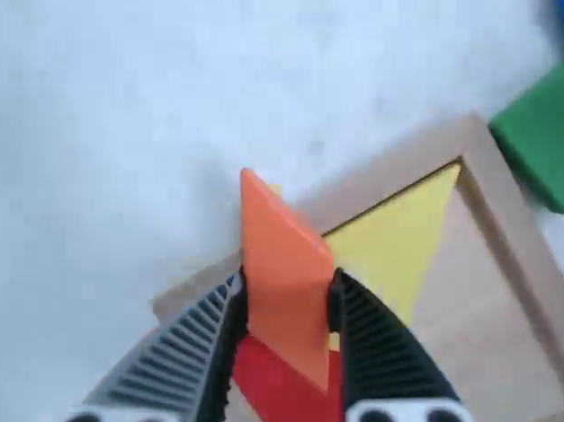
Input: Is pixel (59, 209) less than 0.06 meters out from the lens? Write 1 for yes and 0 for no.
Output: 0
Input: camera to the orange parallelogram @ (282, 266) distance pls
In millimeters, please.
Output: 118 millimeters
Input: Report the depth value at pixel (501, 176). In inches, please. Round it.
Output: 5 inches
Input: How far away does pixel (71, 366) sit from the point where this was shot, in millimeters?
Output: 142 millimeters
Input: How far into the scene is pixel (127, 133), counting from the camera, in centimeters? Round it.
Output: 12 centimeters
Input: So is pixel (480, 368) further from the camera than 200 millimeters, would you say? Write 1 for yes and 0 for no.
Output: 0
